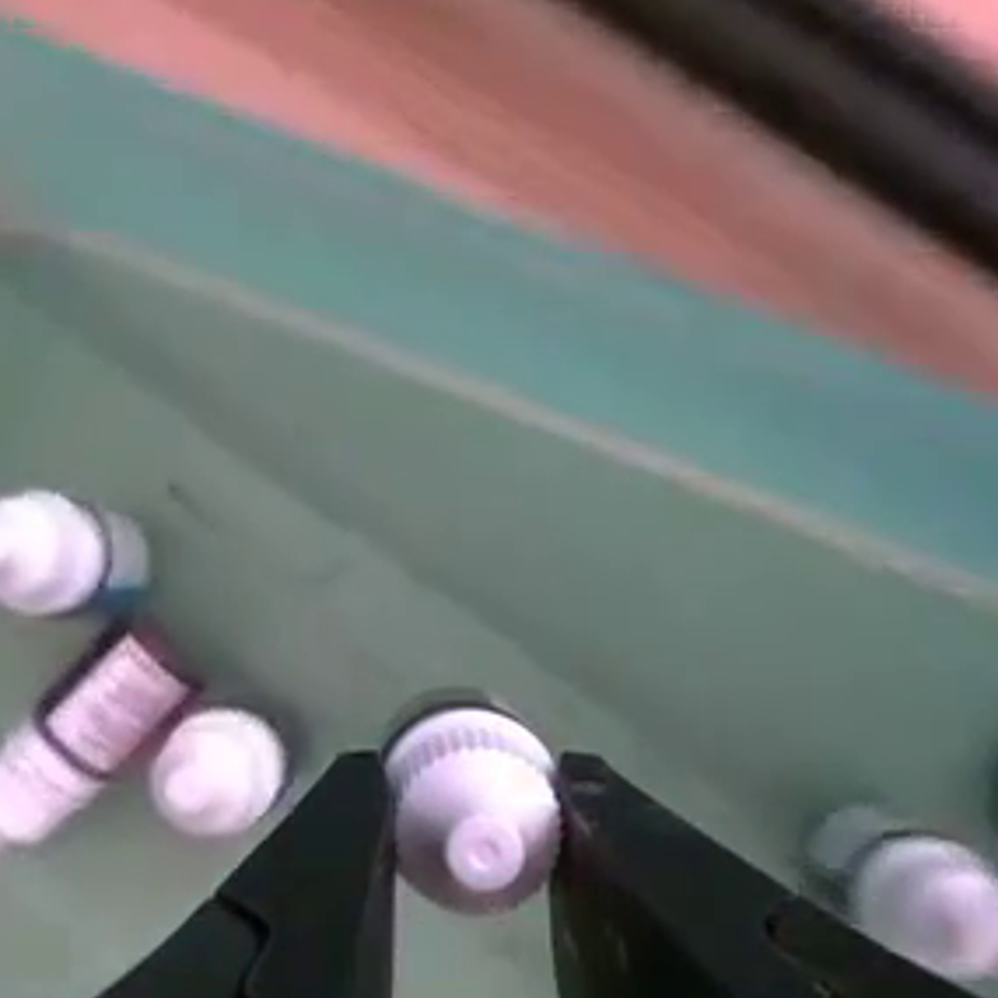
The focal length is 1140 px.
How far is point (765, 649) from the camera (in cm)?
19.4
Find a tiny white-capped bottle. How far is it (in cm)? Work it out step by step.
Position in the image: (113, 702)
Edge pixels: (33, 714), (103, 784)
Size in the image = √((103 − 33)² + (784 − 714)²) = 99 px
Real size ≈ 1.6 cm
Distance = focal length × real size ÷ size in the image = 1140 × 1.6 ÷ 99 = 18.4 cm
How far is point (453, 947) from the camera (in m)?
0.20
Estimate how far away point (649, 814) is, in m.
0.09
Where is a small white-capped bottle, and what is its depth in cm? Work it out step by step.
Position in the image: (50, 551)
Edge pixels: (54, 495), (54, 614)
Size in the image = 614 − 495 = 119 px
Real size ≈ 1.8 cm
Distance = focal length × real size ÷ size in the image = 1140 × 1.8 ÷ 119 = 17.2 cm
